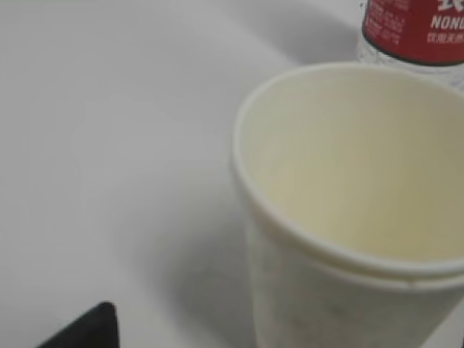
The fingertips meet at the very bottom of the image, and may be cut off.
### Side offset from my fingertips to the cup, in metres? Leave out the unit. Count right as positive.
0.015

### Whether the bottle is to the gripper's right. True or false?
true

### Checking: how far is the bottle from my camera right now, in metres? Leave out the unit.
0.244

### Relative to the claw's center line in the wrist camera, how far up or down is the bottle, in metres? Leave out the unit. Use signs: + is down.
-0.067

